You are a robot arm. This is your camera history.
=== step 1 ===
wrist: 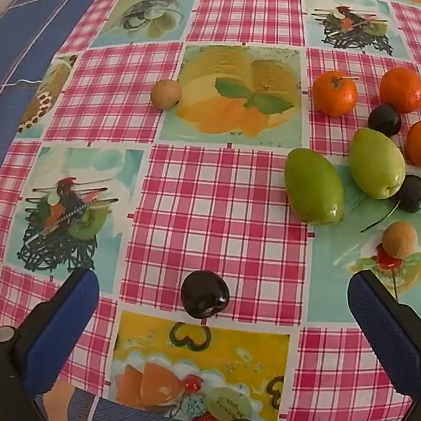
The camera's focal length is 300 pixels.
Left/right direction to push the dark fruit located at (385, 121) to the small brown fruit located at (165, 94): left.
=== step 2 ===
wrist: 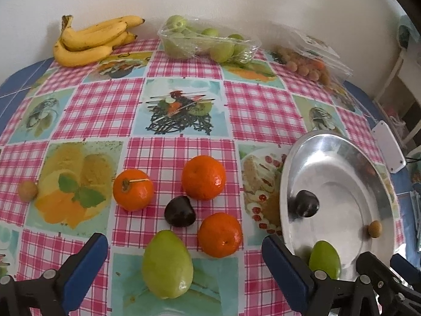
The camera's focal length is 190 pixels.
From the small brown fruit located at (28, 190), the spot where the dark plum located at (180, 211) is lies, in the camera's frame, 17.4 centimetres right, 1.4 centimetres down and 0.4 centimetres back.
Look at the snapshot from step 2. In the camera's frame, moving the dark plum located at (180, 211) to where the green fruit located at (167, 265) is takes 0.9 centimetres left, 3.3 centimetres down and 3.2 centimetres back.
